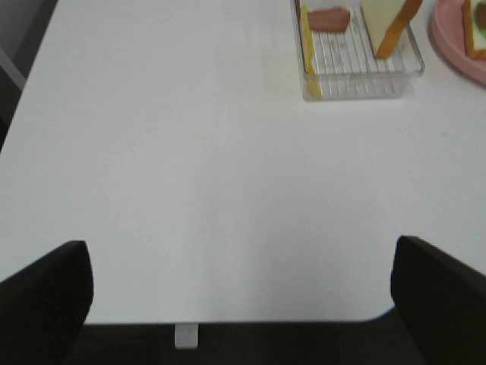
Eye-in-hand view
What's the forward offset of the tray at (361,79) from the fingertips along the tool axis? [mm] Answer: Approximately 324 millimeters.
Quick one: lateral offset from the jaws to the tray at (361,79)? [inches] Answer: Just about 5.5 inches right.
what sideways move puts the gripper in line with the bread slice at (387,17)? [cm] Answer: Close to 18.0 centimeters right.
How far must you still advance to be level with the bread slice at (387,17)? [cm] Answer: Still 38.1 centimeters.
